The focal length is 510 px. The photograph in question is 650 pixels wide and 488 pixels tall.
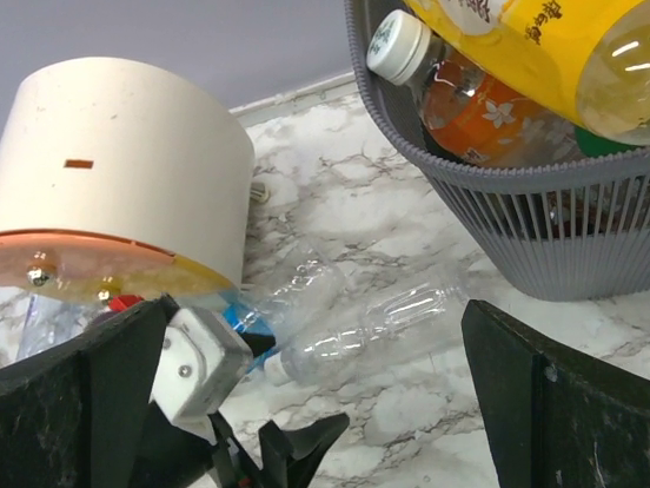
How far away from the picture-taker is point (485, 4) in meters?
0.167

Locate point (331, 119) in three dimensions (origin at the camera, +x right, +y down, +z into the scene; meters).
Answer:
(0.008, -0.151, 0.622)

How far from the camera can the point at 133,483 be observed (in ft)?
0.901

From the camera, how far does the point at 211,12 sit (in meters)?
0.546

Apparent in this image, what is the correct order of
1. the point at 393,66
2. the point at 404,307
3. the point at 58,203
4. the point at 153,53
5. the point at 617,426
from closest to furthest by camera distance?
the point at 617,426 → the point at 393,66 → the point at 58,203 → the point at 404,307 → the point at 153,53

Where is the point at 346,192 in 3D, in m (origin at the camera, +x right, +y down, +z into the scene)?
(0.025, -0.058, 0.577)

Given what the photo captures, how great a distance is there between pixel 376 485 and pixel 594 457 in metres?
0.425

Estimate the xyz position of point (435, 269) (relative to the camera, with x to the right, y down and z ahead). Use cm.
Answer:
(10.9, 2.5, 50.3)

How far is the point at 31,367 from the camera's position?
9.5 centimetres

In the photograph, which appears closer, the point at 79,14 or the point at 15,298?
the point at 79,14

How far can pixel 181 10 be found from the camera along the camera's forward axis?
542 mm

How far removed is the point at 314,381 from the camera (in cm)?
51.7

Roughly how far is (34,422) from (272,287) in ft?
1.612

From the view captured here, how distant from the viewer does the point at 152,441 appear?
0.927ft

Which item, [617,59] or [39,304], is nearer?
[617,59]

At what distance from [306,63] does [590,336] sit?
1.423 ft

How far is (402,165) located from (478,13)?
387 millimetres

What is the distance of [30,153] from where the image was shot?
1.365ft

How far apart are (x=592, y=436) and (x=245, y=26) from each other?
1.881ft

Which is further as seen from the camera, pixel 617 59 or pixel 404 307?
pixel 404 307

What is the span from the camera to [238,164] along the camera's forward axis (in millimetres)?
519

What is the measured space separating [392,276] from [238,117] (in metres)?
0.322

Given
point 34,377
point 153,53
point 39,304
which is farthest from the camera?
point 39,304
